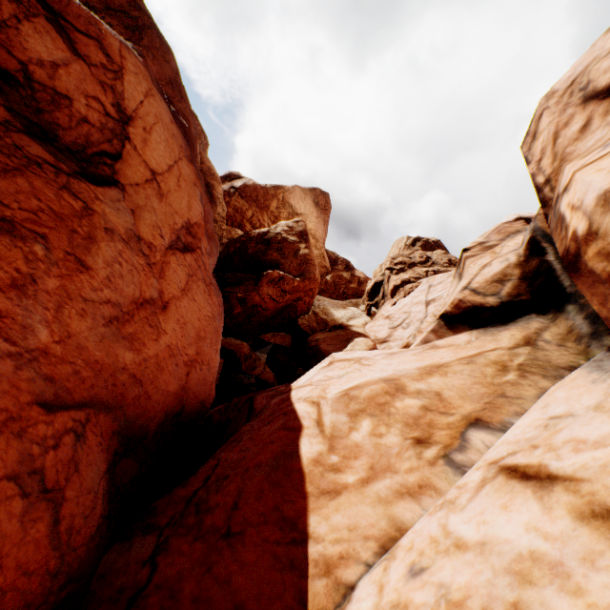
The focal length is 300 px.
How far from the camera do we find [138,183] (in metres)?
9.60

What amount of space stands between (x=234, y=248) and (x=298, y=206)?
54.1 feet

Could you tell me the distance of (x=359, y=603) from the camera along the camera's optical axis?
3.47 m

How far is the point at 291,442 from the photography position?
239 inches

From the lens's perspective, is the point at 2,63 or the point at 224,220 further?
the point at 224,220

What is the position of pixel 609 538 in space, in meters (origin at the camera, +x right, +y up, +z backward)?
(2.07, -1.59, -2.07)

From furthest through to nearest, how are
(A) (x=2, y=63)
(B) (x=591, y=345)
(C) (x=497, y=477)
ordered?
(A) (x=2, y=63) → (B) (x=591, y=345) → (C) (x=497, y=477)

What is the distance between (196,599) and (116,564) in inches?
90.0

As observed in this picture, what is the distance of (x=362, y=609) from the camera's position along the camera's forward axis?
3305mm

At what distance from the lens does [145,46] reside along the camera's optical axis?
78.7 ft

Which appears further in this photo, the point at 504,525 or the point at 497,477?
the point at 497,477

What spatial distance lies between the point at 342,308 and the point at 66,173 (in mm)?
29949

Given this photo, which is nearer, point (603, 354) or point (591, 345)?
point (603, 354)

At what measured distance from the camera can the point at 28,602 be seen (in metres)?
4.05

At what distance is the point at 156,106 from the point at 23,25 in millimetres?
3668

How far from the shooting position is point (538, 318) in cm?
734

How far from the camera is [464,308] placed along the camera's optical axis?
27.3 ft

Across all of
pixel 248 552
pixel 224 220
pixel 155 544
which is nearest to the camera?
pixel 248 552

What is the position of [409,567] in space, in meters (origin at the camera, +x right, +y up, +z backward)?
(1.13, -2.83, -3.29)

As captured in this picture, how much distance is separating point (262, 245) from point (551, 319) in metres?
26.2

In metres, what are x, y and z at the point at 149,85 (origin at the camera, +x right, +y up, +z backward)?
(-5.44, 7.68, -10.66)

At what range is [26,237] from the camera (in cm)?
536

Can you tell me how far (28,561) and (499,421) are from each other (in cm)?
736
